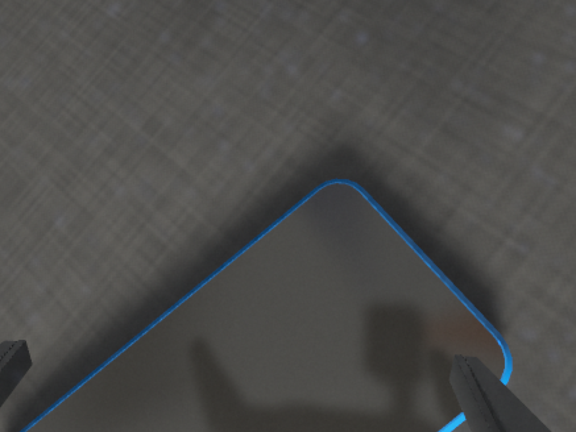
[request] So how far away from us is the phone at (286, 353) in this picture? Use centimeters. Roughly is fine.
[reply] Approx. 12 cm.
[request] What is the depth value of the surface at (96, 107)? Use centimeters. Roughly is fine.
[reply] Approx. 17 cm.
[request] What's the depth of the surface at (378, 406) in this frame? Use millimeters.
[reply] Approx. 114 mm.
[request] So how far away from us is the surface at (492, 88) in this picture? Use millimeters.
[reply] Approx. 137 mm.
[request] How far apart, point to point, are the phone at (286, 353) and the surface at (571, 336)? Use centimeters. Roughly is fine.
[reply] Approx. 7 cm.
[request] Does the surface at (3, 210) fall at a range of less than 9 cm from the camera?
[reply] No.
